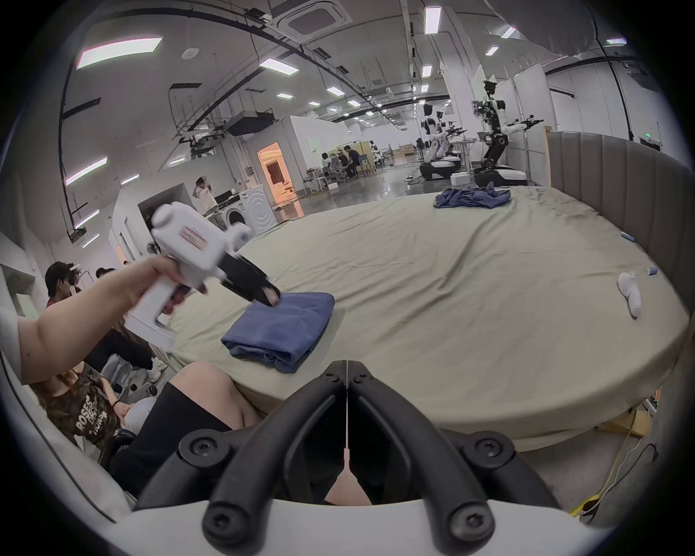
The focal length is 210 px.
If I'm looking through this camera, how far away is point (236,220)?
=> Looks like 111.1in.
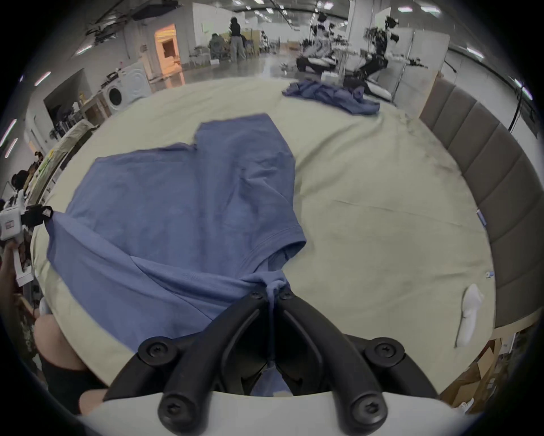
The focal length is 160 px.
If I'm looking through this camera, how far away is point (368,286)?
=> Looks like 6.6in.
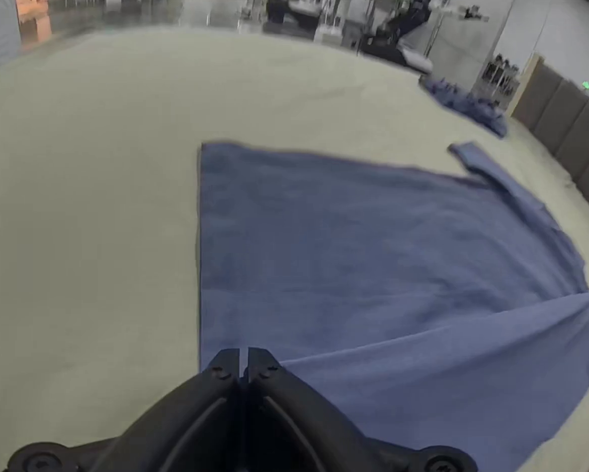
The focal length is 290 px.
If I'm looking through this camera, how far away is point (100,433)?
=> Looks like 4.1in.
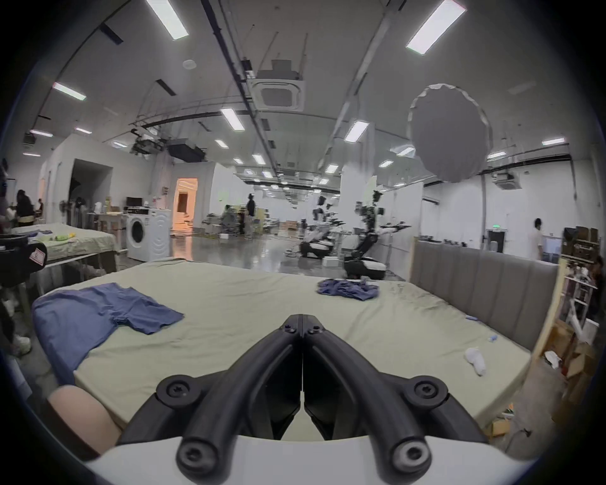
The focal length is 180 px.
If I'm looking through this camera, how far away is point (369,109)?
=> Looks like 197.1in.
